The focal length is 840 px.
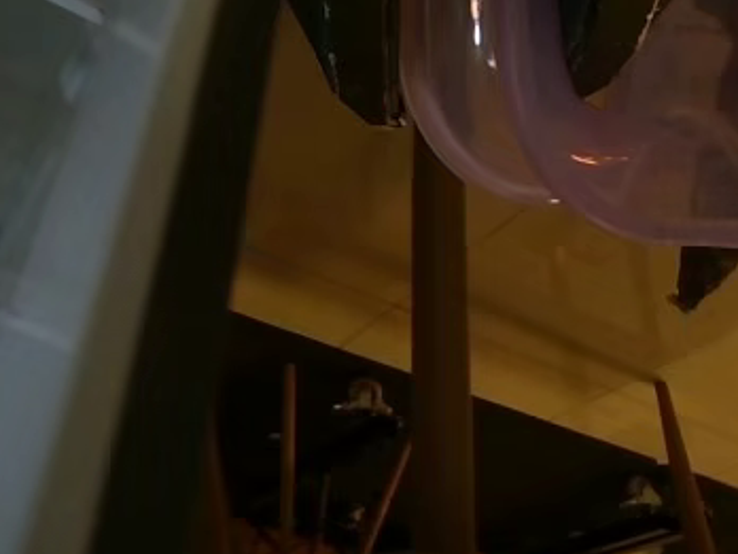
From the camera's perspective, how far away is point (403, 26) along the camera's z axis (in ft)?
0.28

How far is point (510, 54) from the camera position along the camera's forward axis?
0.282 ft

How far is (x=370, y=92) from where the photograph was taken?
0.09m

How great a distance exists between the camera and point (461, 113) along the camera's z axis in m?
0.09
